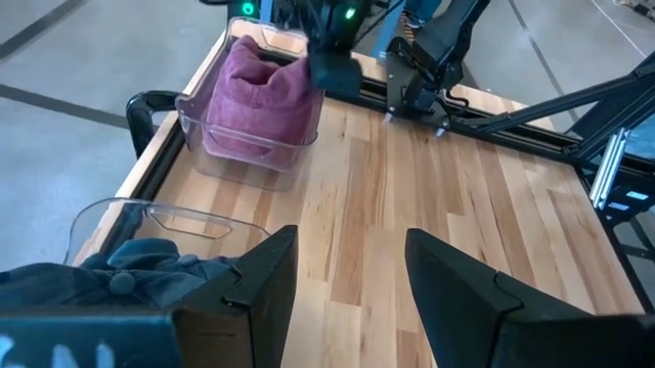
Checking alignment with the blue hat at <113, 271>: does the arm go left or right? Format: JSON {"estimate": "left"}
